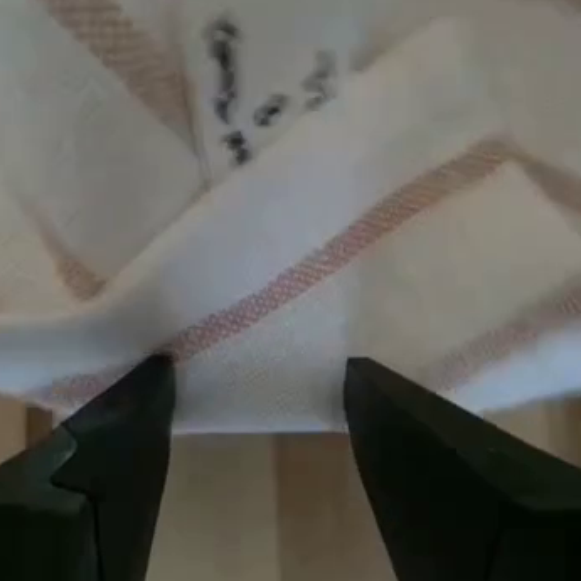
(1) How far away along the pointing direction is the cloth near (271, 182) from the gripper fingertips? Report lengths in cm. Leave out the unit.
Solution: 1.3
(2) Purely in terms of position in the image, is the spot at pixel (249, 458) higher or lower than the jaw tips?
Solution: lower
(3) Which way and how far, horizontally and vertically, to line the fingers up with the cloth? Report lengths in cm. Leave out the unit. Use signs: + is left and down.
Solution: (-0.1, -3.9)
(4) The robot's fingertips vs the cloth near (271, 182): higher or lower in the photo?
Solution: lower
